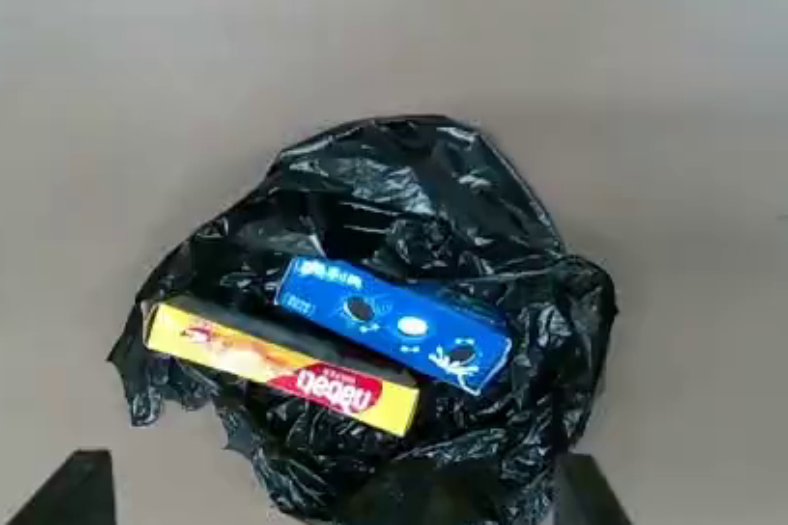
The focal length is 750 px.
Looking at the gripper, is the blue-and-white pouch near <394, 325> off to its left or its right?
Right
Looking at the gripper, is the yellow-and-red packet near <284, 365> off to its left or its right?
Left
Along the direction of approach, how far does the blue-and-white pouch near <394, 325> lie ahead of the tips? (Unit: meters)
Approx. 0.402 meters
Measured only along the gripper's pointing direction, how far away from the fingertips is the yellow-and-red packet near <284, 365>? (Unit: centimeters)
Approx. 37.0 centimeters
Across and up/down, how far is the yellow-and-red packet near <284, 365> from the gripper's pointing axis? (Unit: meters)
Left 0.065 meters, down 0.099 meters
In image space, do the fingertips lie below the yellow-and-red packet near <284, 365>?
Yes
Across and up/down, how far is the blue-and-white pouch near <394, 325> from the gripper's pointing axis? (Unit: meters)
Right 0.014 meters, down 0.078 meters
